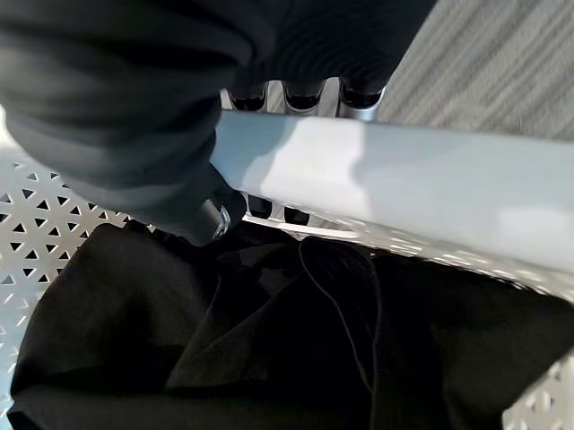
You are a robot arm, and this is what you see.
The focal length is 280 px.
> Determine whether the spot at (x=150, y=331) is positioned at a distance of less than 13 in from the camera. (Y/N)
Y
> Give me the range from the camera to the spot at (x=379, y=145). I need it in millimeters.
around 72 mm
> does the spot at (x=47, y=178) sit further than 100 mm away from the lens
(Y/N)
Y
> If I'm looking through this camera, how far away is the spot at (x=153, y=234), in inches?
around 6.3 in
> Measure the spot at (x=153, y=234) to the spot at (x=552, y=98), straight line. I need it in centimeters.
around 66.6 cm
